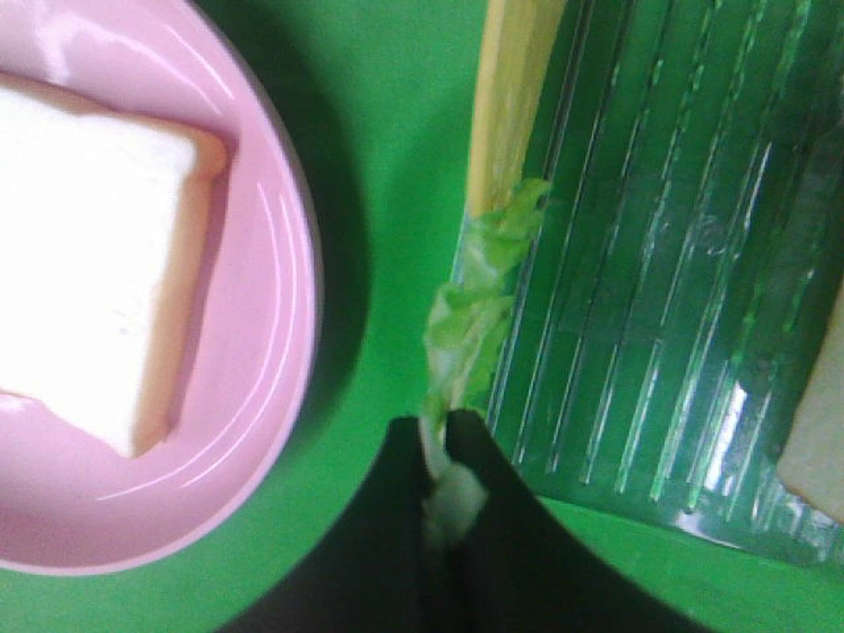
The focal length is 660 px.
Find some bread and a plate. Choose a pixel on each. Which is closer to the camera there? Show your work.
Bread: at (107, 190), depth ≈ 19.9 cm
Plate: at (83, 508), depth ≈ 23.7 cm
Comparison: 19.9 < 23.7
Answer: bread
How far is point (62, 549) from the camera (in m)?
0.229
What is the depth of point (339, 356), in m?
0.222
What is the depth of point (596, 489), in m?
0.214
